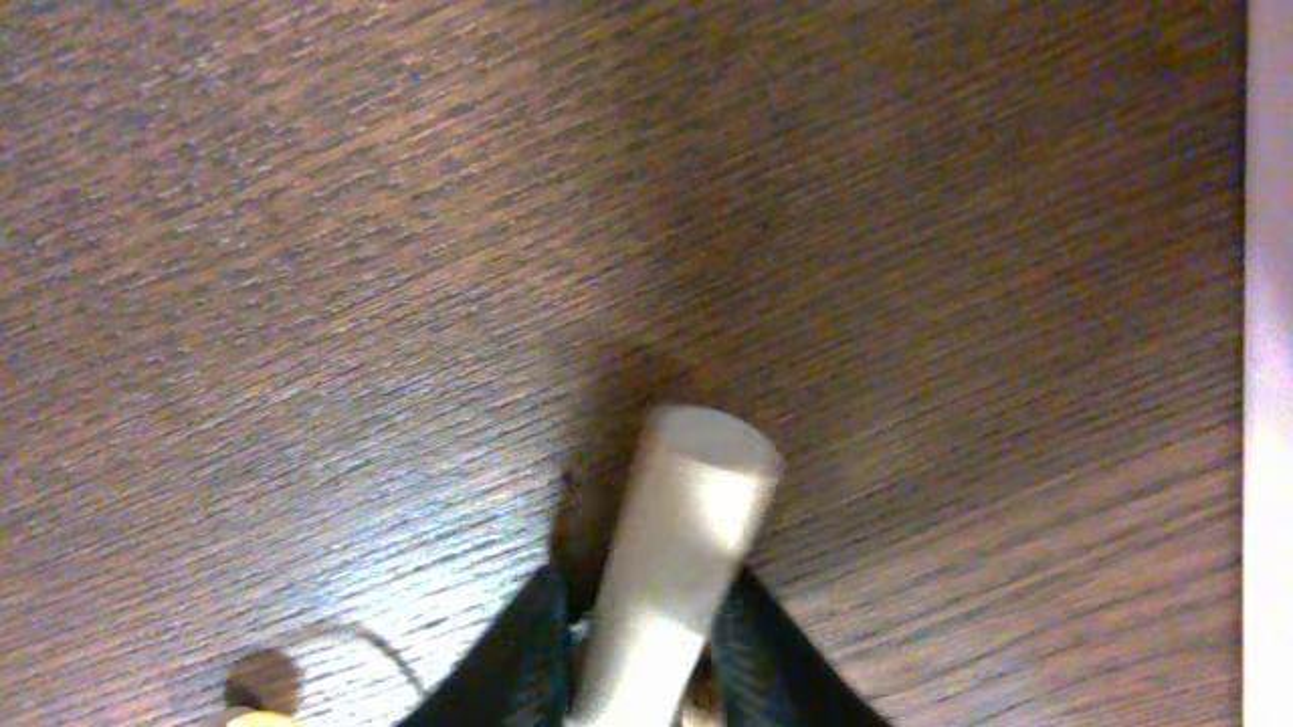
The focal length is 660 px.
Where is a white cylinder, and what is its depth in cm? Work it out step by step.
Location: (708, 465)
Endpoints: (609, 558), (723, 591)
Apparent size = √((723 − 609)² + (591 − 558)²) = 119 px
Actual size ≈ 1.5 cm
Distance = focal length × actual size / apparent size = 660 × 1.5 / 119 = 8.3 cm
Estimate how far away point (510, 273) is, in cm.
8.5
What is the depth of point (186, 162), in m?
0.082
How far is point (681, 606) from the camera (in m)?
0.083
